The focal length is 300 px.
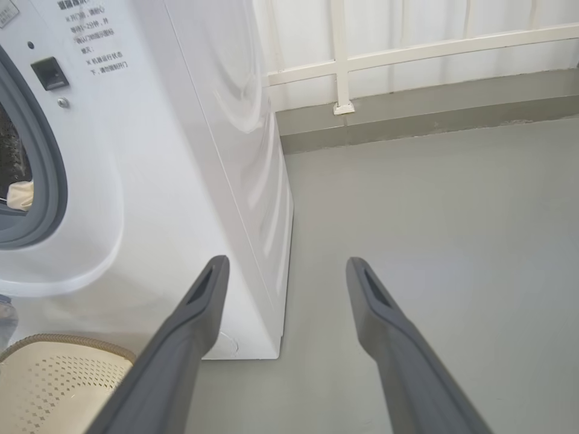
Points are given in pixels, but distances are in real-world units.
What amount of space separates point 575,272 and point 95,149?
2.374ft

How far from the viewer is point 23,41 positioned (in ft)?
0.66

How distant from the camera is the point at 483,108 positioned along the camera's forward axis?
87.0cm

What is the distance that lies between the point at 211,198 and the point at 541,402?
19.05 inches

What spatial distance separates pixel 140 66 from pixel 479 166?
2.703ft

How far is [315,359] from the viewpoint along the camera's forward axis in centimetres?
47.2

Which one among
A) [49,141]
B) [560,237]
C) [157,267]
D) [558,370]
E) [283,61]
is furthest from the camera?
[283,61]

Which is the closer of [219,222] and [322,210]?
[219,222]

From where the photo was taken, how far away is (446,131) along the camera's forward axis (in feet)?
3.03

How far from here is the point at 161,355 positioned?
0.06 m

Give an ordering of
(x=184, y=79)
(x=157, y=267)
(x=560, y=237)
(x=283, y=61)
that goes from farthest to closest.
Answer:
(x=283, y=61) → (x=560, y=237) → (x=157, y=267) → (x=184, y=79)

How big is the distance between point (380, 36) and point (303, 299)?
78.9 centimetres

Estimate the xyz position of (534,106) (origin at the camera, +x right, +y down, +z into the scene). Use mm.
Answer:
(714, -323, 857)

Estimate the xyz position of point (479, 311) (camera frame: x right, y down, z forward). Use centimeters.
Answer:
(30.9, 15.4, 48.3)

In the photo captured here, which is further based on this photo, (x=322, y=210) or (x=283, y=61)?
(x=283, y=61)

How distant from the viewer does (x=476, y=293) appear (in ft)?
1.67

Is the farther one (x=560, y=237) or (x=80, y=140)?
(x=560, y=237)

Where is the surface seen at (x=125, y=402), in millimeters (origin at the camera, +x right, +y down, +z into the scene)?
(-30, 34, 53)

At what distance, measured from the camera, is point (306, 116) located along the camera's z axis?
1.03m

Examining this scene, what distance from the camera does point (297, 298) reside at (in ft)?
1.85

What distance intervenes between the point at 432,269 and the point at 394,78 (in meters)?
0.70

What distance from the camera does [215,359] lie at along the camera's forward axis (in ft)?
1.64

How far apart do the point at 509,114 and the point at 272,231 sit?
844 mm
